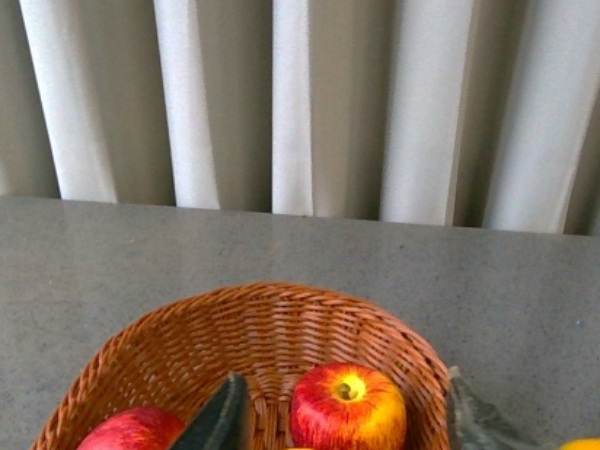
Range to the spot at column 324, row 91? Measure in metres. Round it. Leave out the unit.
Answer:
0.60
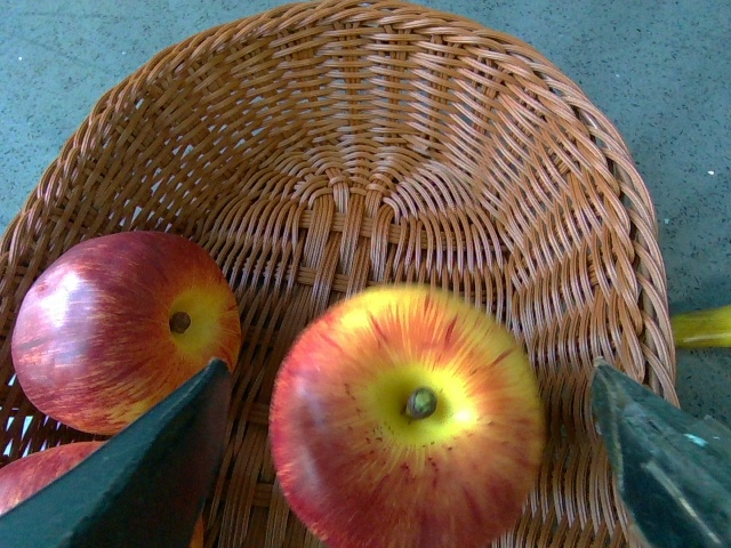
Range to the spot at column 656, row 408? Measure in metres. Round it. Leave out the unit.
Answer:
0.08
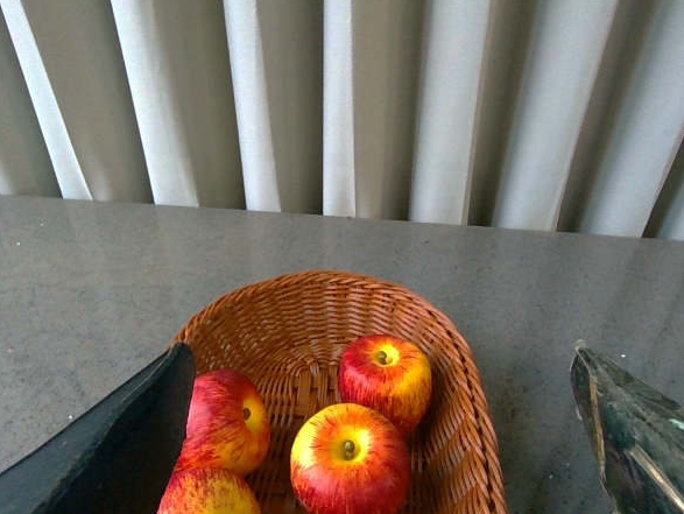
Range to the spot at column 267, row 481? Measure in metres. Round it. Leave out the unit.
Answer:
0.31
